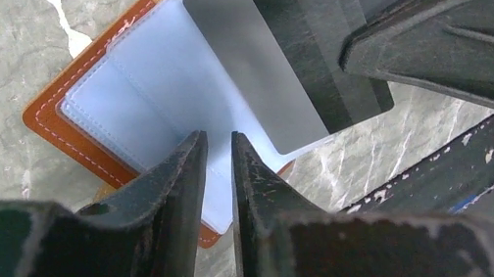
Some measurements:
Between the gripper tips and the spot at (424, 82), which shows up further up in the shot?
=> the spot at (424, 82)
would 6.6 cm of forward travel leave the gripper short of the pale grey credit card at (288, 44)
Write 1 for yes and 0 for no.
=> 0
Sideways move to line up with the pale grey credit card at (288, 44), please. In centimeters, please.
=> right: 2.0
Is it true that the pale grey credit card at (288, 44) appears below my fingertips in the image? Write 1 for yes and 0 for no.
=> 0
